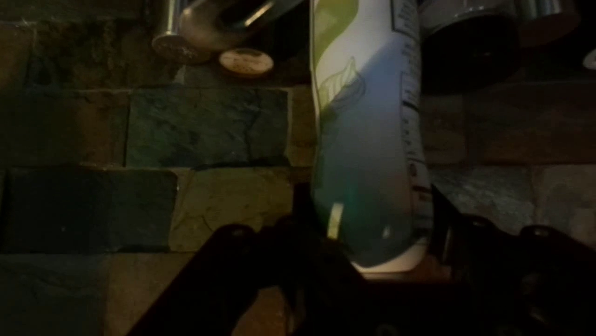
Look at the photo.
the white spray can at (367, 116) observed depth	13.5 centimetres.
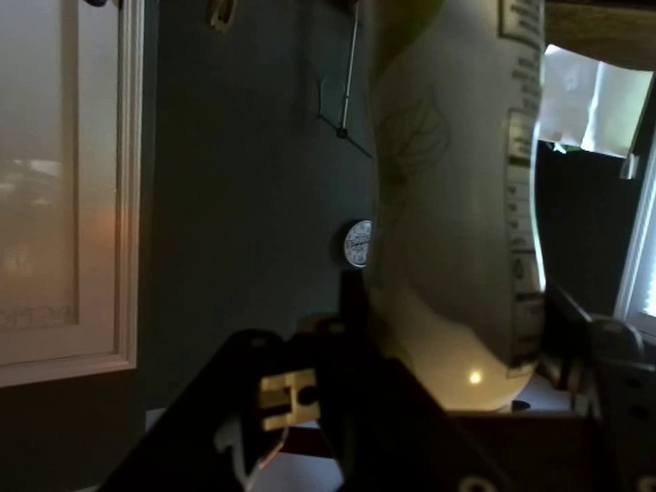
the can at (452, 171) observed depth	12.6 centimetres.
